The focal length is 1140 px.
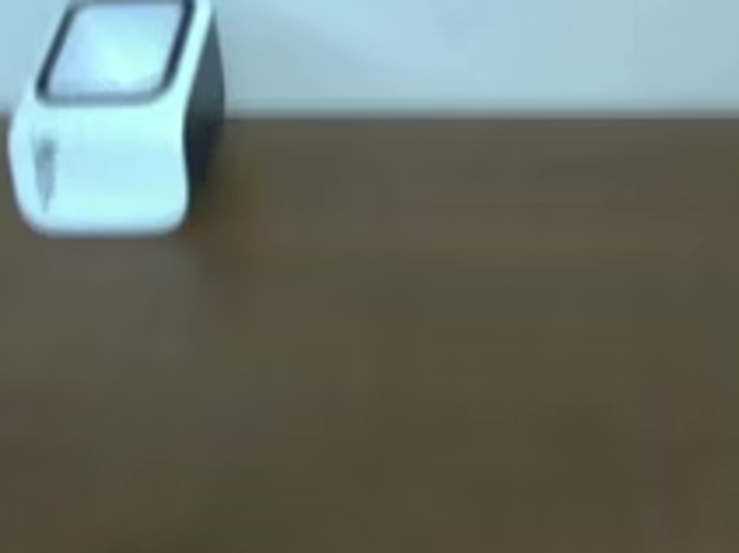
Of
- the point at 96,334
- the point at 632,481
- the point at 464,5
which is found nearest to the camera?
the point at 632,481

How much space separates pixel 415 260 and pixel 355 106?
0.550ft

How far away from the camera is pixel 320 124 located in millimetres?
664

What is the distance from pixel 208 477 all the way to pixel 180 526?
0.078 ft

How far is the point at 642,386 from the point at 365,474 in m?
0.11

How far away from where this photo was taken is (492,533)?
39.4cm

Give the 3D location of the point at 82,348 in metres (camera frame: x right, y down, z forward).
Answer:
(-0.123, 0.030, 0.504)

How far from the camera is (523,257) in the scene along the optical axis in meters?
0.53

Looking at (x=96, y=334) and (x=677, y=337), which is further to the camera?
(x=96, y=334)

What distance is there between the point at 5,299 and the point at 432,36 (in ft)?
0.89

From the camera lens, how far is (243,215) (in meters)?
0.59

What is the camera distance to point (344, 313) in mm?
507

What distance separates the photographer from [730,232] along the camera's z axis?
0.53 metres

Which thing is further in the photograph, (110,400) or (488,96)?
(488,96)

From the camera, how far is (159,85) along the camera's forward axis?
567 millimetres

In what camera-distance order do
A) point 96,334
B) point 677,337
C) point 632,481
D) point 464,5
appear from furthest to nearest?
1. point 464,5
2. point 96,334
3. point 677,337
4. point 632,481

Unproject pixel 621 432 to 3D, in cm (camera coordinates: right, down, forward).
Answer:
(9.4, 5.7, 42.9)

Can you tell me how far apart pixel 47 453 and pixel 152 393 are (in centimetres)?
4.7

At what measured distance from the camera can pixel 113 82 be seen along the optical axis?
573 millimetres

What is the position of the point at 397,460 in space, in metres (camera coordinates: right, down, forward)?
(0.011, 0.066, 0.429)

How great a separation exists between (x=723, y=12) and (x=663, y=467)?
293mm

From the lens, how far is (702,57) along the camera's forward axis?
614mm

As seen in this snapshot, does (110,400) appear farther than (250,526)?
Yes
